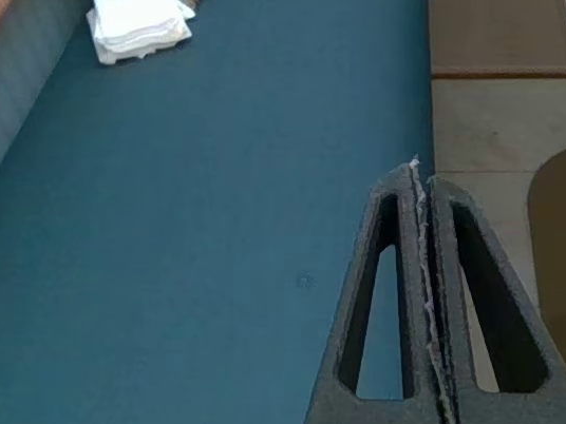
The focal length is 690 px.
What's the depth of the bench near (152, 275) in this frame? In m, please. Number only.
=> 0.767
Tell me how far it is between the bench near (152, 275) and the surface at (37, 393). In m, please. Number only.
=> 0.164
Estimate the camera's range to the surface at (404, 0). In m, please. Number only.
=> 1.095
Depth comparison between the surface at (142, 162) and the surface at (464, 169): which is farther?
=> surface at (464, 169)
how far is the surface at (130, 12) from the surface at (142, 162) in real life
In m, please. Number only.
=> 0.289
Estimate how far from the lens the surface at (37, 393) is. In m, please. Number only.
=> 0.690
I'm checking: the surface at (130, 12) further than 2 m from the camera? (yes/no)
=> no
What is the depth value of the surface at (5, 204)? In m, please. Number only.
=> 0.892
